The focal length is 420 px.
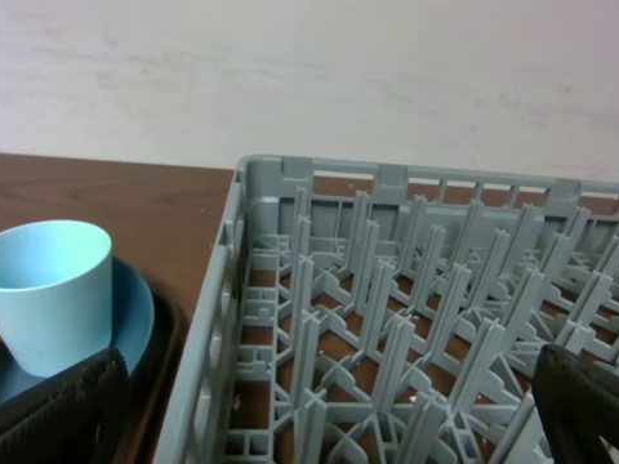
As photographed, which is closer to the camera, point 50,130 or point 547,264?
point 547,264

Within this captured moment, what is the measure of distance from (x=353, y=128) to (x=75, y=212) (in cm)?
36.8

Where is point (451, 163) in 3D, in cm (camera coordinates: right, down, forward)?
(21.7, -10.5, 62.9)

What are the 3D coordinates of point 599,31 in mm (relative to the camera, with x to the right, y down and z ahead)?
(386, -267, 540)

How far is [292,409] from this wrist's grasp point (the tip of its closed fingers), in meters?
0.185

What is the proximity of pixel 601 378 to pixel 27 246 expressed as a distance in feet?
1.026

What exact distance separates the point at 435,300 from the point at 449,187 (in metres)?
0.157

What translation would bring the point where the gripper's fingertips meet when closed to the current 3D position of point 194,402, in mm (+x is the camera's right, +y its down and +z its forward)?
(-48, 33, 72)

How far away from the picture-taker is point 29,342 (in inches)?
9.84

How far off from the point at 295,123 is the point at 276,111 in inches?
1.22

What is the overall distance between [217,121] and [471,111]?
35.8 cm

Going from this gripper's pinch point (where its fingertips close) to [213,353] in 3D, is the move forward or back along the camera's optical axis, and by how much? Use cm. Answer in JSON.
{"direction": "forward", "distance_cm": 11.2}

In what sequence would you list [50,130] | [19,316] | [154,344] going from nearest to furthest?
[19,316]
[154,344]
[50,130]

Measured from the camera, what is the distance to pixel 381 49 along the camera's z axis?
0.539 m

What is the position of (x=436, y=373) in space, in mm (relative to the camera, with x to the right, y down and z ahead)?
(96, 107, 314)

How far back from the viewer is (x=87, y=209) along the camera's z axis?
1.566ft

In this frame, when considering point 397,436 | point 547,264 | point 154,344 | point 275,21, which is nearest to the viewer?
point 397,436

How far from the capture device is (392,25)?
1.723 ft

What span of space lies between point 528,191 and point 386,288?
0.285 metres

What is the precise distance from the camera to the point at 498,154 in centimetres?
62.5

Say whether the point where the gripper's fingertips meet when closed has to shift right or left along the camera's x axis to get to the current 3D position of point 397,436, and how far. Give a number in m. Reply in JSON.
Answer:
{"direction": "right", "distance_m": 0.052}

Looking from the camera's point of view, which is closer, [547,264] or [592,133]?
[547,264]

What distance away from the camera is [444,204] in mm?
422

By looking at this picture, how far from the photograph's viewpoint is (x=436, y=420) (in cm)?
19.4

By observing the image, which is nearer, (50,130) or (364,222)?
(364,222)

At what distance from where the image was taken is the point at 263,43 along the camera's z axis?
52.9 cm

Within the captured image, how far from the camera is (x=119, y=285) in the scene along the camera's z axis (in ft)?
1.020
